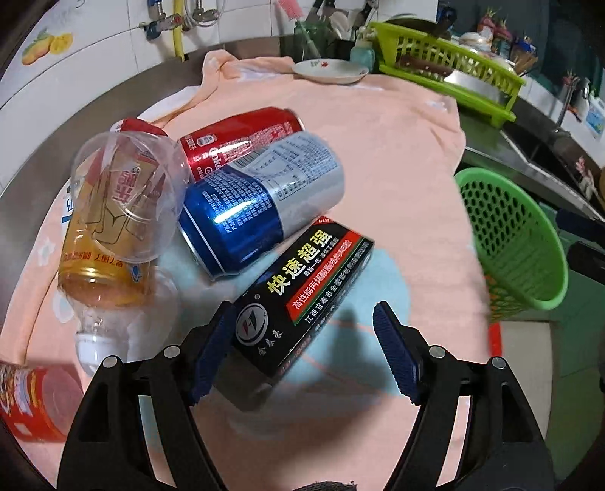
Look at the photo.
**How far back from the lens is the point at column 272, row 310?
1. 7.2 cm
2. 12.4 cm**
2

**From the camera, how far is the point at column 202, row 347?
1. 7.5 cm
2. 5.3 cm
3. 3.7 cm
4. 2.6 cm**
1

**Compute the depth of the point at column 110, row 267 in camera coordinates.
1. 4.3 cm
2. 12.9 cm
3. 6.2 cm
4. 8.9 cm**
4

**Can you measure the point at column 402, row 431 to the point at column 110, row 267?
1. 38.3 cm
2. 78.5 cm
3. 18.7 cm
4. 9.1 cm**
3

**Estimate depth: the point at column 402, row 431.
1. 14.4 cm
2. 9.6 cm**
2

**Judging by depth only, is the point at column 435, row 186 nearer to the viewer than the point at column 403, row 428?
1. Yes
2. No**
2

